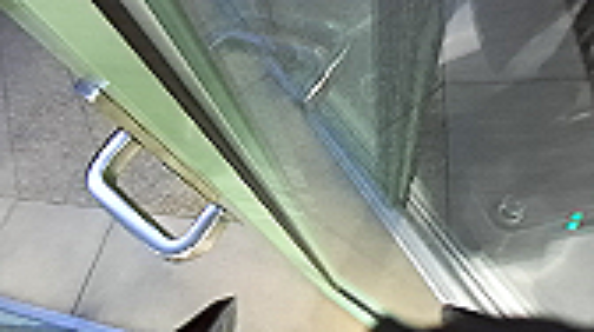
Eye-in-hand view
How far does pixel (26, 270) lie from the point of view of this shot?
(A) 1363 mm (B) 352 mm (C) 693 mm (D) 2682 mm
(A)

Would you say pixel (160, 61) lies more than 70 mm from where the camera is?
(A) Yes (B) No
(A)

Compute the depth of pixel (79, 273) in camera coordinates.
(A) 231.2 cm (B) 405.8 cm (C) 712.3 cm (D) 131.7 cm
(D)

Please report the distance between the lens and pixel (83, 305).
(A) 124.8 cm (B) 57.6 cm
(A)

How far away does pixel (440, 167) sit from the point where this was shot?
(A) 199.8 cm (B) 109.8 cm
(B)

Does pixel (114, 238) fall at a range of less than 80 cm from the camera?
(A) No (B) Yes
(A)

